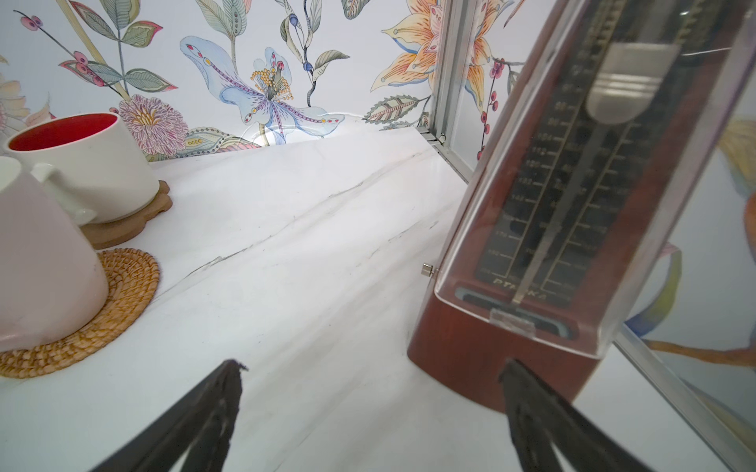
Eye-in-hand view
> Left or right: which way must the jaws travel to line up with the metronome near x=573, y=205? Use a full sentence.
Relative to the gripper, the metronome near x=573, y=205 is on the right.
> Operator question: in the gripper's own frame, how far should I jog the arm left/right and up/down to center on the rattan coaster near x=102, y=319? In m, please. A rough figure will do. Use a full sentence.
The sideways and vertical offset from the gripper's axis to the rattan coaster near x=102, y=319 is 0.20 meters to the left and 0.06 meters down.
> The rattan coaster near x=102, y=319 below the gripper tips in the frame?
No.
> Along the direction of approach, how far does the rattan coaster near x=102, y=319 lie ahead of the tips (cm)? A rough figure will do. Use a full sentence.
Along the gripper's pointing direction, the rattan coaster near x=102, y=319 lies ahead of the fingertips by 9 centimeters.
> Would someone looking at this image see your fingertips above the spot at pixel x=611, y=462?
Yes.
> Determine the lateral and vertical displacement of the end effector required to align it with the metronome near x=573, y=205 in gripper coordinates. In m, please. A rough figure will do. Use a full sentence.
The sideways and vertical offset from the gripper's axis to the metronome near x=573, y=205 is 0.08 meters to the right and 0.05 meters up.
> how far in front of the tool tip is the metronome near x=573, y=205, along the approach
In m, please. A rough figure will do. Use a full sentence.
Ignoring sideways offset, the metronome near x=573, y=205 is ahead of the fingertips along the gripper's pointing direction by 0.03 meters.
